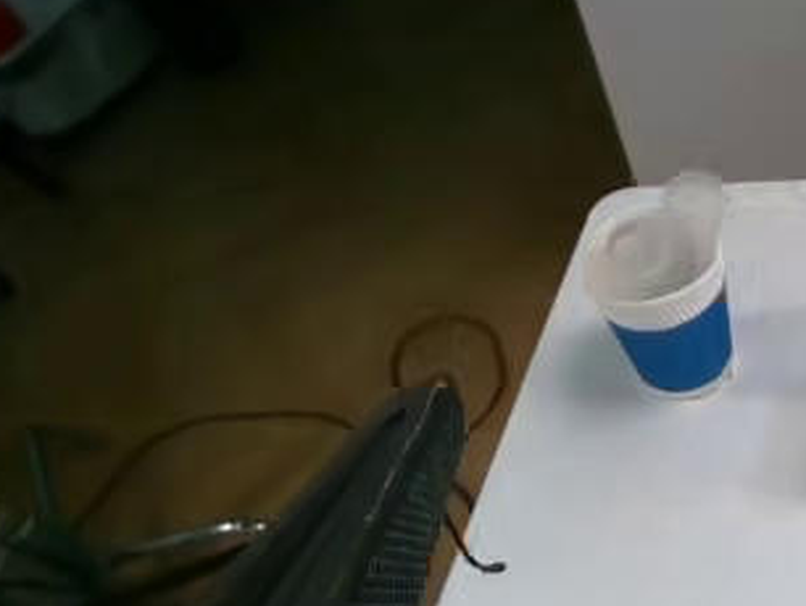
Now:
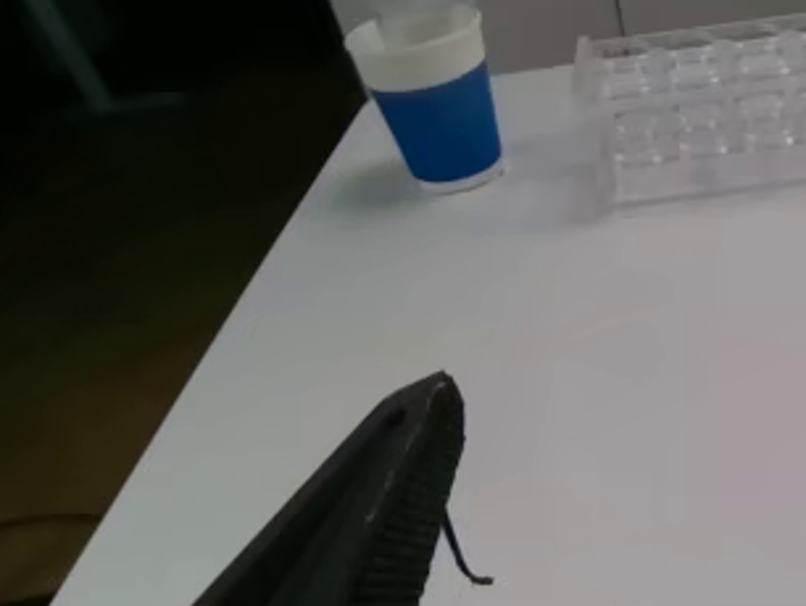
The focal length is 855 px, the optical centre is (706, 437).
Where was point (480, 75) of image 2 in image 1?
[717, 306]
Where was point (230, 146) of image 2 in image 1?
[451, 10]
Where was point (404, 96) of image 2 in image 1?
[639, 333]
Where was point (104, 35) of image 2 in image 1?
out of view
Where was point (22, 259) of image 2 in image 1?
[269, 129]
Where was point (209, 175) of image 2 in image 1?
[431, 44]
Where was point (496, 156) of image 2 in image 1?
[726, 363]
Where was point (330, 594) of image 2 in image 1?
on the gripper
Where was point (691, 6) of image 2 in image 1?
out of view
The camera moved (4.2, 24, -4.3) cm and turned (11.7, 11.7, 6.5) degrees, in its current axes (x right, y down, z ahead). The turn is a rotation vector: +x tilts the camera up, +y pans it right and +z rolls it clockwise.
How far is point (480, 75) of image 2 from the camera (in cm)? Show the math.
Same point in image 1: (717, 306)
Lens distortion: small
Corrected for the turn = (717, 306) rotated by (-11.7, -11.7, -6.5) degrees = (536, 491)
Shift in y = 491 − 75 = 416 px
Pixels from centre = 491 − 437 = 54 px
Depth = (focal length × move down − pixels from centre × move ahead) / shift = (855 × 24 − 54 × (-4.3)) / 416 = (20520 − (-232.2)) / 416 = 20752.2 / 416 = 49.9 cm
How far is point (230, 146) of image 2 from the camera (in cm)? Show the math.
Same point in image 1: (451, 10)
Lens distortion: small
Corrected for the turn = (451, 10) rotated by (-11.7, -11.7, -6.5) degrees = (235, 224)
Shift in y = 224 − 146 = 78 px
Pixels from centre = 224 − 437 = -213 px
Depth = (focal length × move down − pixels from centre × move ahead) / shift = (855 × 24 − (-213) × (-4.3)) / 78 = (20520 − 915.9) / 78 = 19604.1 / 78 = 251.3 cm
